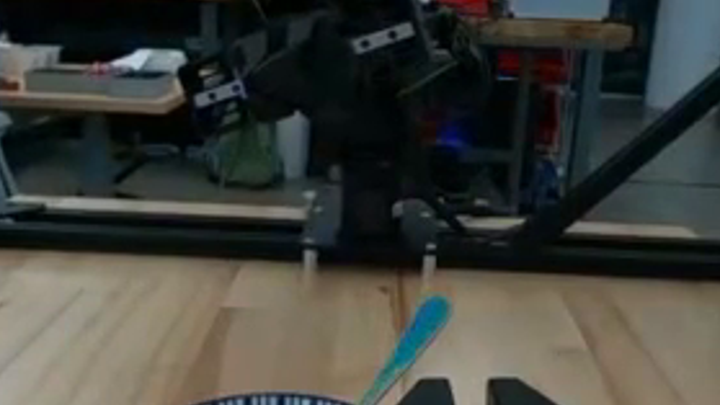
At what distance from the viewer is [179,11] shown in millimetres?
4451

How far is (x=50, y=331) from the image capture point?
605 mm

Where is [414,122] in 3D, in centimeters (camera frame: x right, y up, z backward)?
(4.7, 6.6, -71.6)

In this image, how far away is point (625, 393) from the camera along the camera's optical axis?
546mm

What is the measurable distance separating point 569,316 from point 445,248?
0.146 meters

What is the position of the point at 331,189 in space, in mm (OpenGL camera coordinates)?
(-26, 11, -807)

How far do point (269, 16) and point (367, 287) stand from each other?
0.784 feet

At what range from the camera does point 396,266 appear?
77.6 centimetres

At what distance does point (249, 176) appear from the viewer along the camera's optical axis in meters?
4.468

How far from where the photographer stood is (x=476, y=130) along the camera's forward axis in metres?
3.450

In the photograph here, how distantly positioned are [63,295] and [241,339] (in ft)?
0.552

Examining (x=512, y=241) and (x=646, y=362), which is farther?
(x=512, y=241)

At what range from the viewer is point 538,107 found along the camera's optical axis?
137.02 inches

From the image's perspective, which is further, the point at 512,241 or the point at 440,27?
the point at 512,241

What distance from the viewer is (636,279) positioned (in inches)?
30.66

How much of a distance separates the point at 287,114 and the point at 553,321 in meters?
0.270

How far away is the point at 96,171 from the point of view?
251.0cm

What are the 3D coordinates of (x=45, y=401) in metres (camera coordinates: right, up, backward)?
(-0.189, -0.120, -0.502)

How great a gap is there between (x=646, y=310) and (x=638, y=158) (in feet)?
0.481

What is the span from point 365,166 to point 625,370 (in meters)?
0.294
